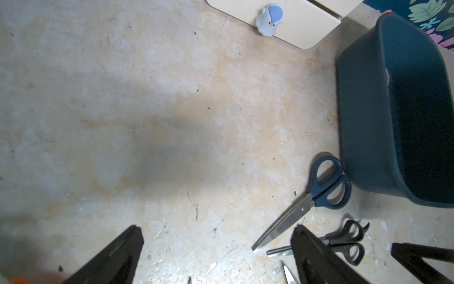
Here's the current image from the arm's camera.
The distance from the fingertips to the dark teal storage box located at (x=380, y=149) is 8.6 in.
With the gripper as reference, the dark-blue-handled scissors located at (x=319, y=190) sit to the right.
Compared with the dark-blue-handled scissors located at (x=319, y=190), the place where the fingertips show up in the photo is lower.
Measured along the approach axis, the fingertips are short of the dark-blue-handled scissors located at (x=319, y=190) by 3.7 in.
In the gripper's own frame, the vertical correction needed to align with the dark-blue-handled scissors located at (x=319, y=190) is 2.2 in down.
